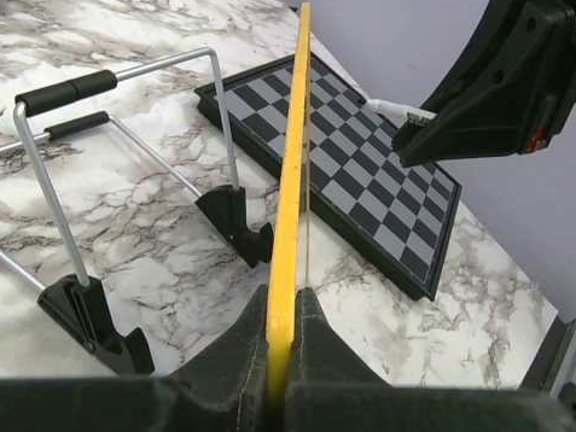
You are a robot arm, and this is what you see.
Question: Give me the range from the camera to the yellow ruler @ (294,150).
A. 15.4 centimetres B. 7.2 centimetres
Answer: A.

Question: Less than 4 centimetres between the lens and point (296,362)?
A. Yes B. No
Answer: B.

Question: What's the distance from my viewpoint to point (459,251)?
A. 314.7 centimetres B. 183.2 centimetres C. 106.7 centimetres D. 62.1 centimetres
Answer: D.

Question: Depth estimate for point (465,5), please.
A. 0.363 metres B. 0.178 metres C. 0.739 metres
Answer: C.

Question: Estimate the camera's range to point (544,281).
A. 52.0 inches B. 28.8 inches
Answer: B.

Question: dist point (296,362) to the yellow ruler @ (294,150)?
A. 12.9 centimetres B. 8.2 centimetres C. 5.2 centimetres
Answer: B.

